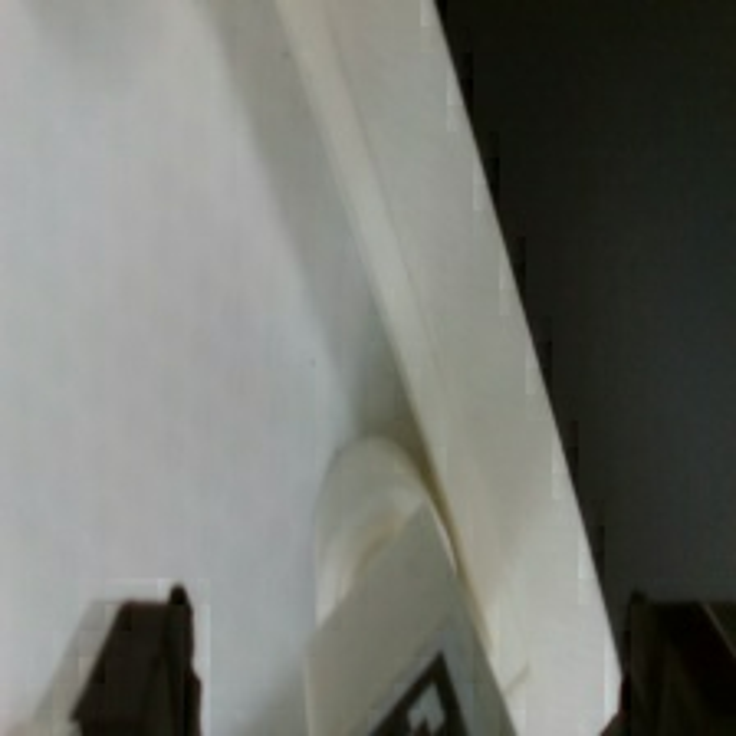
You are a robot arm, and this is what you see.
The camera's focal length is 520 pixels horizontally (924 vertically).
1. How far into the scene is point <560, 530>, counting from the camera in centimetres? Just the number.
12.5
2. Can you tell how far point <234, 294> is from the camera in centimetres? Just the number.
13.4
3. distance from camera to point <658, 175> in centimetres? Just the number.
15.1
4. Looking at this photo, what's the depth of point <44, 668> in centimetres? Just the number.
13.7
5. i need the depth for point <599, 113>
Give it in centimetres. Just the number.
14.6
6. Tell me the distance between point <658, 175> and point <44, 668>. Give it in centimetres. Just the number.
18.6
